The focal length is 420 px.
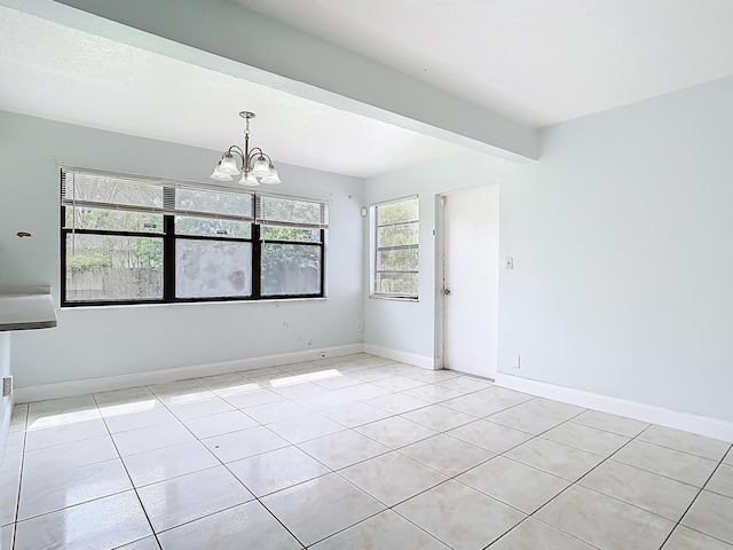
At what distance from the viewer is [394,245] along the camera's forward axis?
222 inches

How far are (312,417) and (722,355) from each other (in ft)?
9.89

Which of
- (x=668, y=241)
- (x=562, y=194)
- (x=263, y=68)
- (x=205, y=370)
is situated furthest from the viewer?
(x=205, y=370)

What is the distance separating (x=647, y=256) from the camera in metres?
3.27

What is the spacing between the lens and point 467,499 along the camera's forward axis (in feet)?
7.08

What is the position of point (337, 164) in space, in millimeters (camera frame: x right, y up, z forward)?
(-366, 1386, 5258)

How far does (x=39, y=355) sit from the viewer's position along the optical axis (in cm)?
373

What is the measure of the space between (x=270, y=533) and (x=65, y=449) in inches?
69.1

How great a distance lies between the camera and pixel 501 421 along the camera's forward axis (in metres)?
3.30

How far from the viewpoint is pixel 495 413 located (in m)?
3.49

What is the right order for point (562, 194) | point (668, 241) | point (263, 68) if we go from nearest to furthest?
point (263, 68), point (668, 241), point (562, 194)

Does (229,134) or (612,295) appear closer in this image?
(612,295)

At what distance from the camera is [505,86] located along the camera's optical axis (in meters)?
3.05

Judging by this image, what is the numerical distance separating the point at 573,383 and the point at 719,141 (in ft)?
7.08

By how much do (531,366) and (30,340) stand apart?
4581 mm

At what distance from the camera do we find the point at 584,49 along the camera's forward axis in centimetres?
253

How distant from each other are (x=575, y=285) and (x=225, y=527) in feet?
10.7

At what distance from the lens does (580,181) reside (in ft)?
12.1

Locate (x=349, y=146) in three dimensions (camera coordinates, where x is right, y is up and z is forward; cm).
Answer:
(-18, 137, 445)

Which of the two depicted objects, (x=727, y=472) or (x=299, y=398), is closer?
(x=727, y=472)

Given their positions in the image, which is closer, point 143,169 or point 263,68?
point 263,68

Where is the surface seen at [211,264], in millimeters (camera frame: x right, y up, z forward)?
(-1745, 122, 4715)

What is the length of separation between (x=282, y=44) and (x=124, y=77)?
4.49 feet
